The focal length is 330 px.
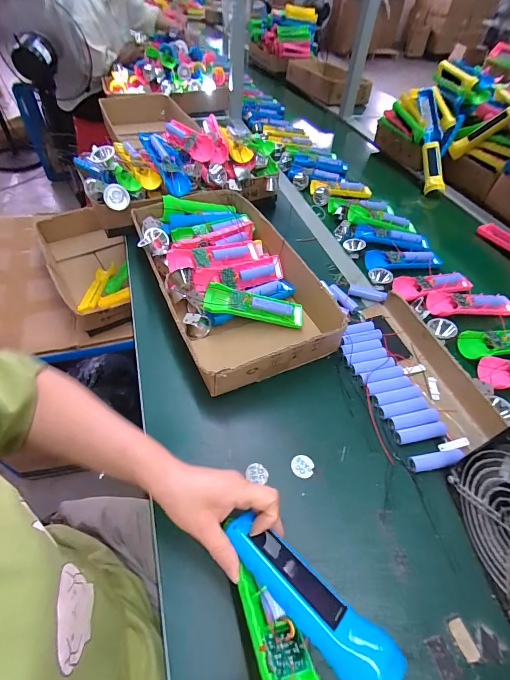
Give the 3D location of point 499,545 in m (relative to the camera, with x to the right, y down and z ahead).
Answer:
(0.233, 0.196, 0.316)

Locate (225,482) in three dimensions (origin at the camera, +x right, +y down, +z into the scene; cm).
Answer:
(-2.7, 13.0, 30.3)

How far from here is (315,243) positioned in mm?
728

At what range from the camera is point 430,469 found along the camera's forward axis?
401 millimetres

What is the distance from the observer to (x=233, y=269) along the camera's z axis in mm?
563

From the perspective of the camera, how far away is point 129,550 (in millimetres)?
421

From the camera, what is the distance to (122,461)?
31.4 centimetres

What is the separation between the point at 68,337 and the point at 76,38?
5.271 ft

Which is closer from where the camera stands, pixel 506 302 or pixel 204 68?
pixel 506 302

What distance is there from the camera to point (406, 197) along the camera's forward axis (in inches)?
41.78

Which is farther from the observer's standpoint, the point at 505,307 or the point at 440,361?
the point at 505,307

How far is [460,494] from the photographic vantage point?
1.194 feet

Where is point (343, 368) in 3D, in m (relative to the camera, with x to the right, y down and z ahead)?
(0.135, 0.043, 0.502)

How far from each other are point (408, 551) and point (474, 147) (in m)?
0.972

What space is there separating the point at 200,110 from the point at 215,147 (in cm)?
65.6

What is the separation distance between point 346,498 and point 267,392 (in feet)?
0.544

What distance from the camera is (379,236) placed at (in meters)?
0.716

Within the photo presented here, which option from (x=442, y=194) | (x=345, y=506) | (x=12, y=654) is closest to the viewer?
(x=12, y=654)

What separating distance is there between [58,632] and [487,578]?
387 mm

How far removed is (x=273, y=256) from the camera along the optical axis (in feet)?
1.909

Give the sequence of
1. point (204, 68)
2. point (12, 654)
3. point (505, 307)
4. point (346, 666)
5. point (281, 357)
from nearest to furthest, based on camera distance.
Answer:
point (12, 654) < point (346, 666) < point (281, 357) < point (505, 307) < point (204, 68)

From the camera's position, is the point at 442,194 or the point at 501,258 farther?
the point at 442,194

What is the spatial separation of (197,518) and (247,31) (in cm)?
218.9
